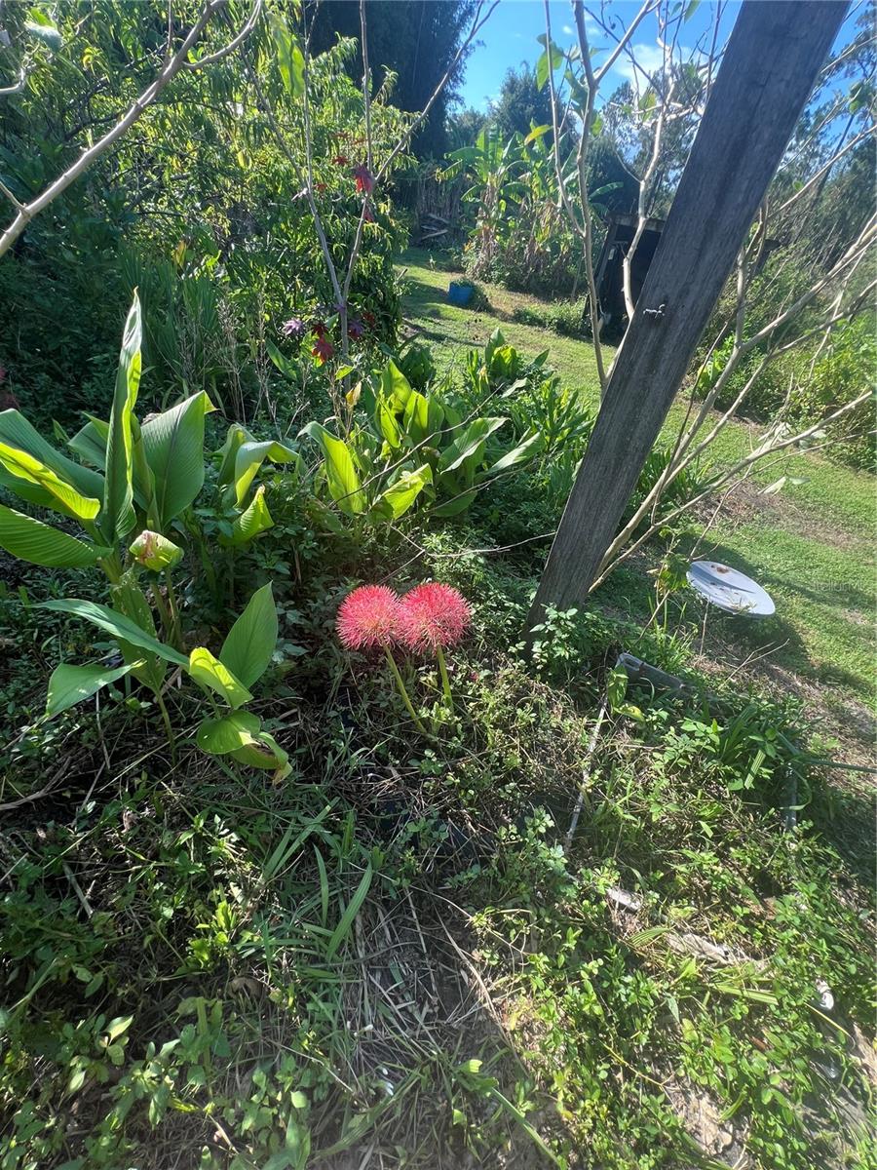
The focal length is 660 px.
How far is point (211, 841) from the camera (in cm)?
147.0
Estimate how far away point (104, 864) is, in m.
1.396
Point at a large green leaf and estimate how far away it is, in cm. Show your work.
Location: (122, 434)
Edges: (115, 539), (135, 293)
Apparent size = sqrt((135 - 115)**2 + (539 - 293)**2) = 247 px
True size ~ 53.3 cm
Distance from the camera = focal length * true size / apparent size = 660 * 53.3 / 247 = 142.4 cm
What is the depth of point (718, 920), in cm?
153.4
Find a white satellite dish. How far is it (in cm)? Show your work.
Location: (730, 589)
Edges: (689, 568), (774, 612)
Apparent size = sqrt((774 - 689)**2 + (612 - 568)**2) = 96 px
True size ~ 39.2 cm
Distance from the camera = focal length * true size / apparent size = 660 * 39.2 / 96 = 269.5 cm
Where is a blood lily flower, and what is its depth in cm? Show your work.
Location: (374, 630)
Edges: (356, 589), (423, 732)
Apparent size = sqrt((423 - 356)**2 + (732 - 589)**2) = 158 px
True size ~ 38.9 cm
Distance from the camera = focal length * true size / apparent size = 660 * 38.9 / 158 = 162.5 cm
